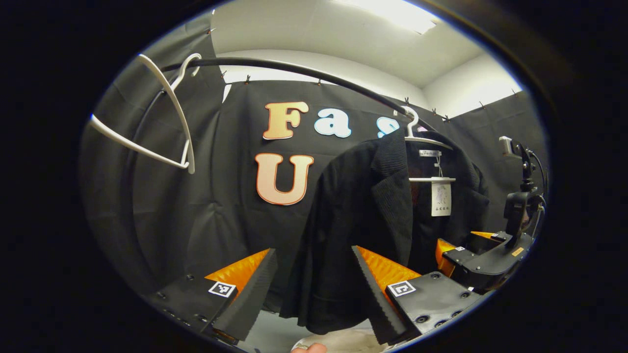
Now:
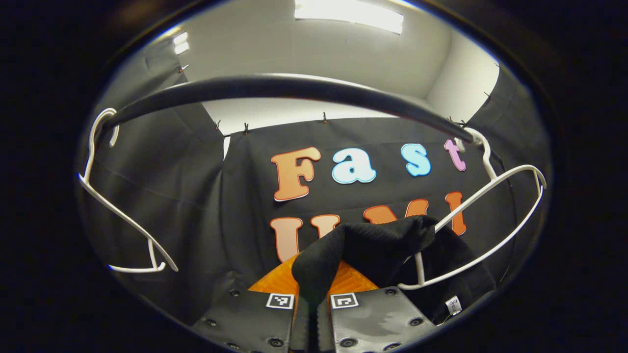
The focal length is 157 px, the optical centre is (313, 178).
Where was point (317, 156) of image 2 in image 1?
[305, 109]
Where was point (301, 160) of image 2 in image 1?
[291, 110]
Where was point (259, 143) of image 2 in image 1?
[257, 93]
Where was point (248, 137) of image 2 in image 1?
[248, 86]
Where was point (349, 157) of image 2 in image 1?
[332, 115]
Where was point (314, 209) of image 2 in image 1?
[294, 150]
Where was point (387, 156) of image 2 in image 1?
[364, 122]
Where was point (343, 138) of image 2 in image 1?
[331, 100]
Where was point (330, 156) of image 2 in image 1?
[316, 111]
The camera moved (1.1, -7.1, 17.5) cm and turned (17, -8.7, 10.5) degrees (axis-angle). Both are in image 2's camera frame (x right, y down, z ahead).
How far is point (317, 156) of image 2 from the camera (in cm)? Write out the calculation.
In image 1: (305, 109)
Lens distortion: too large to triangulate
Depth by eye ≈ 87.1 cm
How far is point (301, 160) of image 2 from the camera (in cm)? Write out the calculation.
In image 1: (291, 110)
Lens distortion: too large to triangulate
Depth by eye ≈ 88.2 cm
